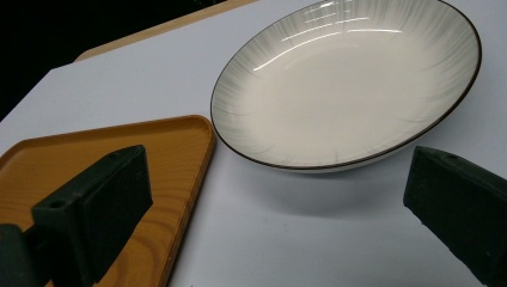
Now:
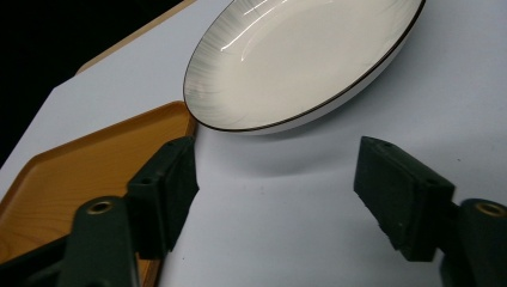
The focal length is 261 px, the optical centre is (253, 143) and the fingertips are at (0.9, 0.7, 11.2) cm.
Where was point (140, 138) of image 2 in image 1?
[149, 144]
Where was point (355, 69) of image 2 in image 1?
[394, 123]
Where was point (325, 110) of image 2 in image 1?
[363, 163]
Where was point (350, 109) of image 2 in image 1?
[386, 161]
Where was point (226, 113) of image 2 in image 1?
[252, 139]
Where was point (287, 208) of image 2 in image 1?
[313, 252]
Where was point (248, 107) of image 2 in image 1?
[274, 137]
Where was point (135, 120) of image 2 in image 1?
[147, 125]
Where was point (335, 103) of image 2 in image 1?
[375, 159]
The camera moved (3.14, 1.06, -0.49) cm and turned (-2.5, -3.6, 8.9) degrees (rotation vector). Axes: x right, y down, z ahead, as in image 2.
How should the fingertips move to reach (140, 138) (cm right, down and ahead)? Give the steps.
Match in image 1: (149, 144)
Lens distortion: small
With the camera's turn undone = (149, 144) rotated by (2.5, 3.6, -8.9) degrees = (168, 147)
Shift in x = 168 - 140 = 28 px
Pixels from centre = 168 - 253 = -85 px
Depth = (focal length * move right - pixels from centre * move ahead) / shift = (261 * 3.14 - (-85) * (-0.49)) / 28 = (819.54 - 41.65) / 28 = 777.89 / 28 = 27.8 cm
Right of the camera = (x - centre x) * depth / focal length = (140 - 253) * 27.8 / 261 = -12.0 cm
Down from the camera = (y - centre y) * depth / focal length = (138 - 143) * 27.8 / 261 = -0.5 cm
From the fingertips = (right, down, depth) - fingertips = (-12.0, -0.5, 27.8) - (0.9, 0.7, 11.2) = (-12.9, -1.2, 16.6) cm
Between the fingers? no
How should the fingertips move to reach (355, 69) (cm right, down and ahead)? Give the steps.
Match in image 1: (394, 123)
Lens distortion: small
With the camera's turn undone = (394, 123) rotated by (2.5, 3.6, -8.9) degrees = (411, 87)
Shift in x = 411 - 355 = 56 px
Pixels from centre = 411 - 253 = 158 px
Depth = (focal length * move right - pixels from centre * move ahead) / shift = (261 * 3.14 - 158 * (-0.49)) / 56 = (819.54 - (-77.42)) / 56 = 896.96 / 56 = 16.0 cm
Right of the camera = (x - centre x) * depth / focal length = (355 - 253) * 16.0 / 261 = 6.3 cm
Down from the camera = (y - centre y) * depth / focal length = (69 - 143) * 16.0 / 261 = -4.5 cm
From the fingertips = (right, down, depth) - fingertips = (6.3, -4.5, 16.0) - (0.9, 0.7, 11.2) = (5.4, -5.2, 4.8) cm
Between the fingers? no
